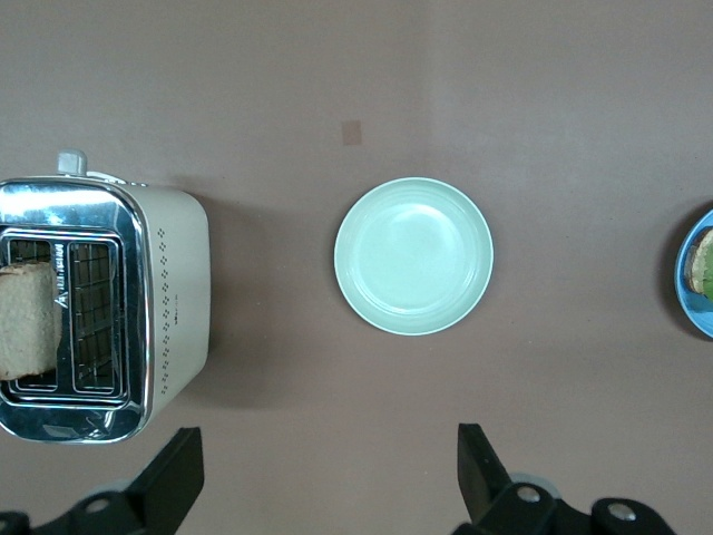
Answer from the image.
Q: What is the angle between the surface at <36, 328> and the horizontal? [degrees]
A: 61 deg.
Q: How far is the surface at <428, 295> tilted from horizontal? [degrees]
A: 2 deg.
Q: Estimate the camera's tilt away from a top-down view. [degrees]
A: 7 deg.
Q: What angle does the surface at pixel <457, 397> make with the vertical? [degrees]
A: 90 deg.
